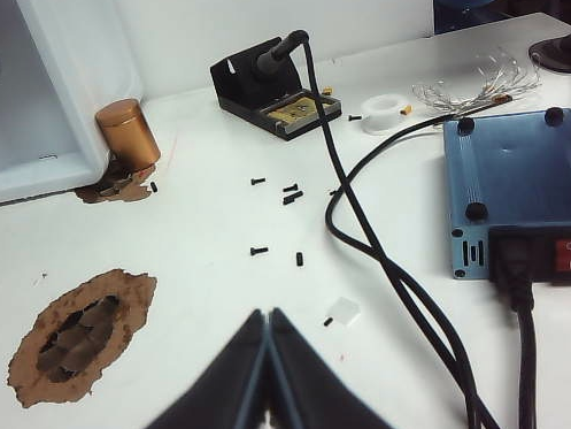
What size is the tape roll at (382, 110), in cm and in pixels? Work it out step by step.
True size ≈ 3.8 cm
Opposite edges: (363, 117), (403, 107)
Size in the image = √((403 - 363)² + (117 - 107)²) = 41 px
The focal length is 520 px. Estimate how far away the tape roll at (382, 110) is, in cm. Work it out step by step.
Distance = focal length × true size / size in the image = 520 × 3.8 / 41 = 48.2 cm
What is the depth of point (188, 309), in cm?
35.1
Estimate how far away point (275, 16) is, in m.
0.711
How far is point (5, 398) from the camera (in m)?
0.320
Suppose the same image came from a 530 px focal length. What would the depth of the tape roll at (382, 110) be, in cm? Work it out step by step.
Distance = focal length × true size / size in the image = 530 × 3.8 / 41 = 49.1 cm
